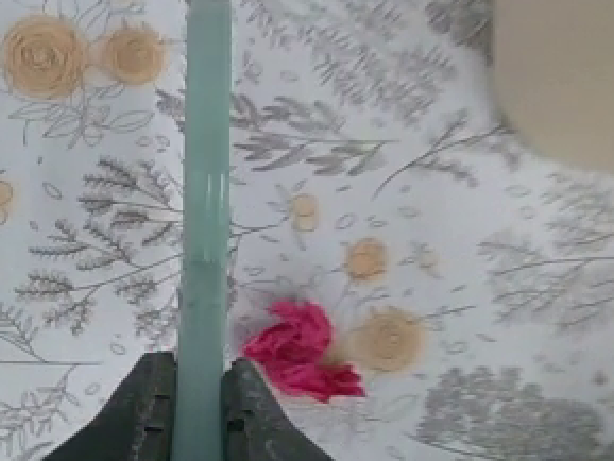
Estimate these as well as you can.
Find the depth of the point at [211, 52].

18.5 cm

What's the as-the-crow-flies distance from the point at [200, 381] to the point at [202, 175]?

5.1 cm

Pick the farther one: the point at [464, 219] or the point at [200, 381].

the point at [464, 219]

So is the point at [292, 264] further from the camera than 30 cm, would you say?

yep

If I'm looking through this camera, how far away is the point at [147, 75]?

37.9 cm

